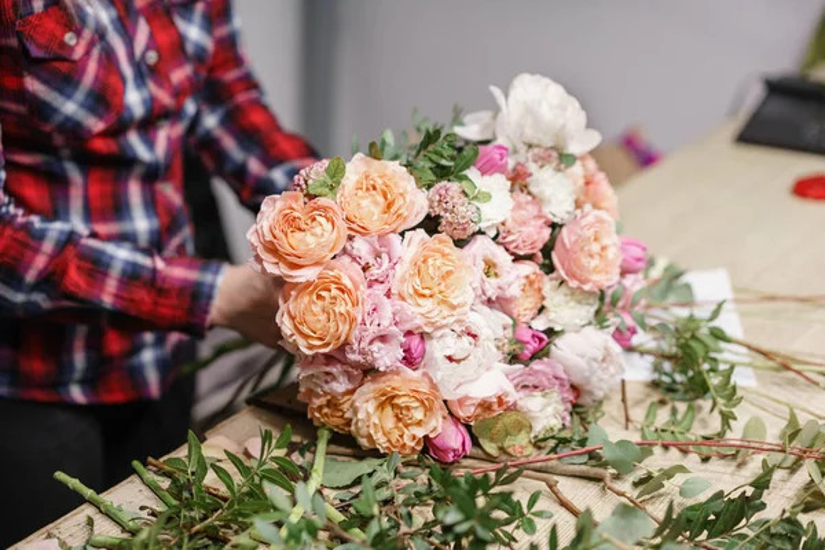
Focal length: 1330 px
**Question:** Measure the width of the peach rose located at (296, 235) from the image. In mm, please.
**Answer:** 80 mm

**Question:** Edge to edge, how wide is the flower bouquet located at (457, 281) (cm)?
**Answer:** 31.5 cm

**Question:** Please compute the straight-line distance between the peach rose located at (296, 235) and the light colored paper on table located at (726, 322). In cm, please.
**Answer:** 55.7 cm

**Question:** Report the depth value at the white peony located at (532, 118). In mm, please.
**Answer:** 1253 mm

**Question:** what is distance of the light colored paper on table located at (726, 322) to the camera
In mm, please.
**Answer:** 1439 mm

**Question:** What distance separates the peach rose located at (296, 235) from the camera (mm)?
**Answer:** 1103 mm

